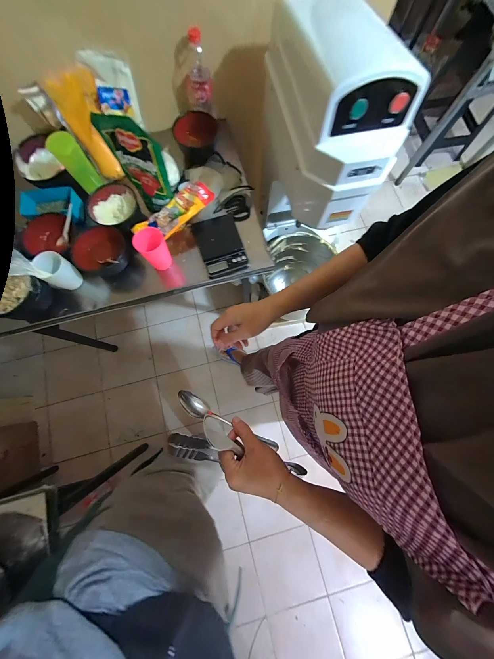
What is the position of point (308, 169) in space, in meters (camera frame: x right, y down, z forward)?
(0.139, -0.360, 0.519)

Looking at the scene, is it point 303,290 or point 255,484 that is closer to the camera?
point 255,484

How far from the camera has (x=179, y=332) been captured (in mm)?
1415

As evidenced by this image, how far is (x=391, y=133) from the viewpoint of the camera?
0.483 m

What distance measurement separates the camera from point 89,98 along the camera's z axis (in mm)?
674

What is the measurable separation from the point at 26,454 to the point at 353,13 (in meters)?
1.999

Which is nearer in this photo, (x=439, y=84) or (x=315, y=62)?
(x=315, y=62)

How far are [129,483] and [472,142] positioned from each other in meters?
2.582

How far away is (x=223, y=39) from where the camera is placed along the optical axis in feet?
2.930

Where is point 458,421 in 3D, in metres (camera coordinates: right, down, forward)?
(0.133, 0.058, 0.145)

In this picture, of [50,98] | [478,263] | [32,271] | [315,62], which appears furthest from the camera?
[50,98]

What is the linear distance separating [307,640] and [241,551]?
0.533 meters

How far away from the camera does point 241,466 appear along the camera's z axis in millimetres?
304

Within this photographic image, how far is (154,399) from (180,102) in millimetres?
1315

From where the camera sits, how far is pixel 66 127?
0.695 meters

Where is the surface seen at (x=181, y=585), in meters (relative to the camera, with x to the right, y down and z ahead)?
(-0.089, 0.348, 0.313)

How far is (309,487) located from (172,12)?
1.433m

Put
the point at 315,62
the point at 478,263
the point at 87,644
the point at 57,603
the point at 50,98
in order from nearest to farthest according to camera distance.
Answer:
the point at 478,263 → the point at 87,644 → the point at 57,603 → the point at 315,62 → the point at 50,98

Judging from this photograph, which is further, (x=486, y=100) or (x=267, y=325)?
(x=486, y=100)

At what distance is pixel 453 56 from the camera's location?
4.511ft

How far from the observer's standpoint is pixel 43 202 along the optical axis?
0.735 metres

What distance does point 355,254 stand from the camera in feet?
1.158

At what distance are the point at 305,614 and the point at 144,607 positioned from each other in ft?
4.544
